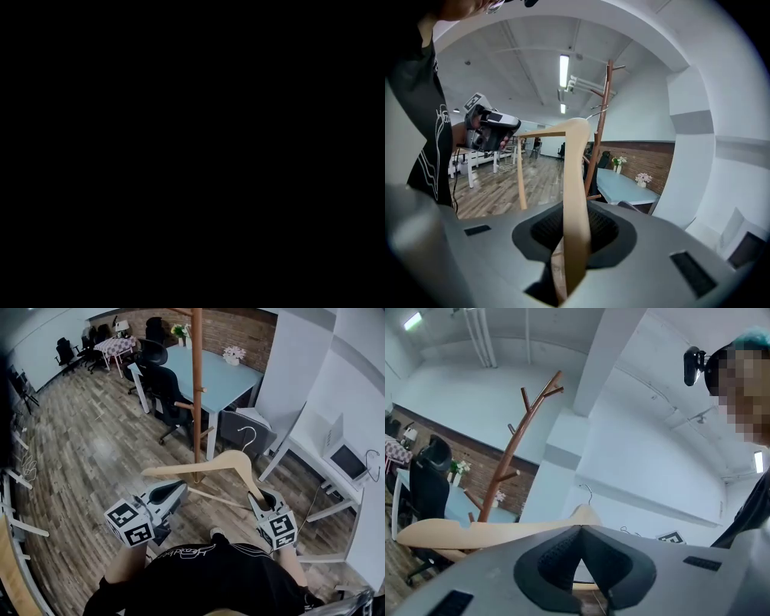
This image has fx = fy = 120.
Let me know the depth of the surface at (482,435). Around 1.26 meters.
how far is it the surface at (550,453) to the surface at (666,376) Around 2.20 meters.
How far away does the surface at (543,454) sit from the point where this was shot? Around 1.26 meters.
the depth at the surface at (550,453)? Around 1.24 meters.
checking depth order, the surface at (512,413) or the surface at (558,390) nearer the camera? The surface at (558,390).
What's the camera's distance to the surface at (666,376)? Around 1.38 meters.
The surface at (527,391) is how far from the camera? Around 1.55 meters.
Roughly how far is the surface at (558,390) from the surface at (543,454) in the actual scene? Around 0.89 meters.
